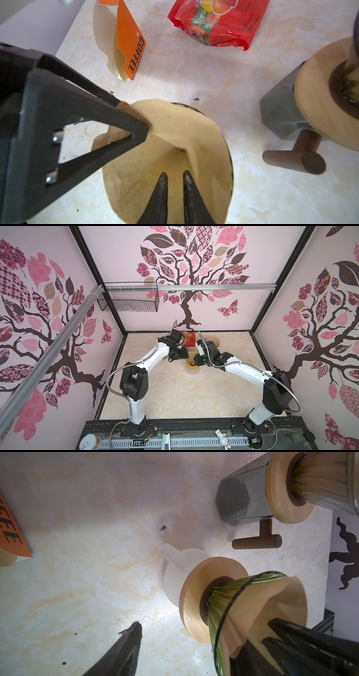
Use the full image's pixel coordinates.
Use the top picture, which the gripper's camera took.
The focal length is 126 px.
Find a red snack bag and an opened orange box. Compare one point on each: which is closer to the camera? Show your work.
Red snack bag: at (217, 23), depth: about 24.2 cm
Opened orange box: at (130, 44), depth: about 27.9 cm
Depths: 24.2 < 27.9
Closer to the camera: red snack bag
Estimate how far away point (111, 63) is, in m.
0.288
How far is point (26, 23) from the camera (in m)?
0.413
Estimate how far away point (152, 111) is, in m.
0.108
